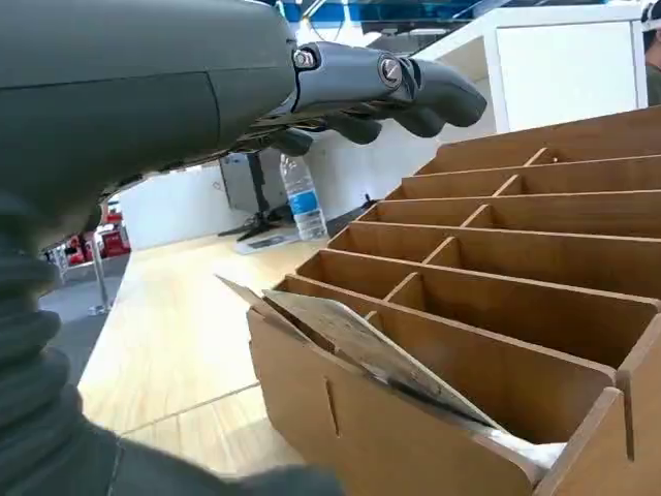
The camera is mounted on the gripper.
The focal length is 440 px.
(1) For this image, determine the depth of pixel (327, 438).
A) 18.3 cm B) 35.2 cm
Solution: A
(2) For this image, determine the depth of pixel (265, 415).
A) 17.0 cm B) 26.8 cm
Solution: B
(3) For this image, determine the depth of pixel (323, 398).
A) 5.2 cm B) 32.5 cm C) 9.6 cm D) 17.7 cm
Solution: D
